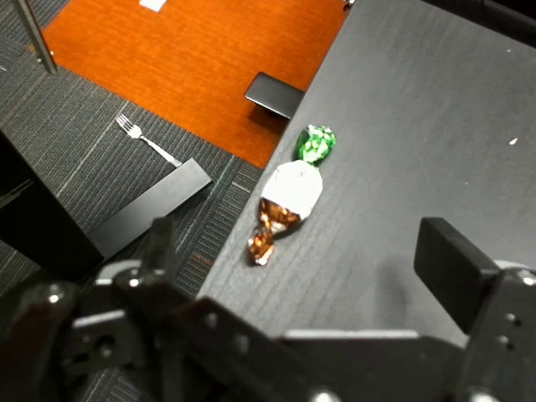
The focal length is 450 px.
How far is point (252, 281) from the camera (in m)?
0.18
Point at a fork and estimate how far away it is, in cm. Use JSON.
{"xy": [131, 128], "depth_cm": 105.0}
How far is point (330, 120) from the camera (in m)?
0.21
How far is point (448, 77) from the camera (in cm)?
21.8
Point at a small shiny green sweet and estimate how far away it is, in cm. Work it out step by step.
Location: (316, 142)
Opposite edges: (301, 132), (327, 154)
Span in pixels = √((327 − 301)² + (154 − 132)²) = 34 px
Physical span ≈ 1.5 cm
Depth = focal length × physical span / span in pixels = 450 × 1.5 / 34 = 19.9 cm
